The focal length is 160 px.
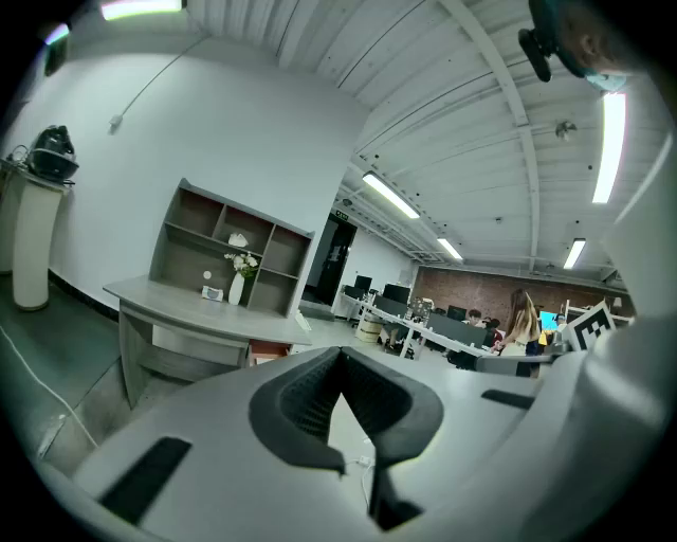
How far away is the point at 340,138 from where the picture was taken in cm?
115.4

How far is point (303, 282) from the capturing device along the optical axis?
1.140 metres

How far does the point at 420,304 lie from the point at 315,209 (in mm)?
2276

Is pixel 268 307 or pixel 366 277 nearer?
pixel 268 307

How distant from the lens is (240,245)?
2.682 ft

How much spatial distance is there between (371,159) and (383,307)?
8.202 ft

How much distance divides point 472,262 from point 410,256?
2.007 m

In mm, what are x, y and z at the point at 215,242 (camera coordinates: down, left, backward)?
(-178, 761, -826)

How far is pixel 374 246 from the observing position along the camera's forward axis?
4.740m

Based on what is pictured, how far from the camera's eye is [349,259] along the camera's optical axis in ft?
14.513

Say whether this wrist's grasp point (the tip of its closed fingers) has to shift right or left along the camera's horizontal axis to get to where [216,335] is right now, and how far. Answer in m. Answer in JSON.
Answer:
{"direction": "left", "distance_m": 0.533}

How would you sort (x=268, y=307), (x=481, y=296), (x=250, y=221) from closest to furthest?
1. (x=250, y=221)
2. (x=268, y=307)
3. (x=481, y=296)

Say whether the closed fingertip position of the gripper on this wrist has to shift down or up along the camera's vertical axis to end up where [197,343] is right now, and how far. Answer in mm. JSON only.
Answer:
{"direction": "down", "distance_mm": 332}

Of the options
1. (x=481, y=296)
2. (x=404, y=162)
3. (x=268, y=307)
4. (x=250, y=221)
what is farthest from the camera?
(x=481, y=296)

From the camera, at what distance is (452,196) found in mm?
2144

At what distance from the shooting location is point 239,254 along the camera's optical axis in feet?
2.802

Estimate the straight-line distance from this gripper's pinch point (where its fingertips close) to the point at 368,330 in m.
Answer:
3.330

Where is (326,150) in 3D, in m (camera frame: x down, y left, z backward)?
(-0.981, 0.109, -1.109)

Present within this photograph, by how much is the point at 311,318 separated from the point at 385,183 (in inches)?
123.61

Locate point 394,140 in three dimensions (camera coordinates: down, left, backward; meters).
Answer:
(-1.644, -0.675, -1.603)

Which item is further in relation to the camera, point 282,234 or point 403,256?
point 403,256

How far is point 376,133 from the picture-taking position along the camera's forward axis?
159.6 cm

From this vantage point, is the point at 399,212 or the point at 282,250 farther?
the point at 399,212

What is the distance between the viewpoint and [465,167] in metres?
1.518

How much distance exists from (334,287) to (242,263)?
3.539m

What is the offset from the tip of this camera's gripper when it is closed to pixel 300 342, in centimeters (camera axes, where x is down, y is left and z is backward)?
(28.1, 19.2, -60.0)

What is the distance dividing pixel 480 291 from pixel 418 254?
7.504ft
